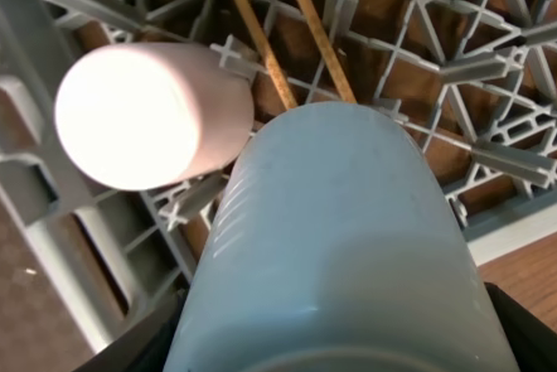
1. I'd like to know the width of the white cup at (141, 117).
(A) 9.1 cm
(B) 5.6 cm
(B)
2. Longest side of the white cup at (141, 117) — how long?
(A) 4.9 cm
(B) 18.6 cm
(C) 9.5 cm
(C)
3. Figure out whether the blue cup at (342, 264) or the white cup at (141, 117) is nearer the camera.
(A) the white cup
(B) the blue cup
(B)
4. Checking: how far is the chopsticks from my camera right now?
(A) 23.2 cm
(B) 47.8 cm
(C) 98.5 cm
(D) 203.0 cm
(A)
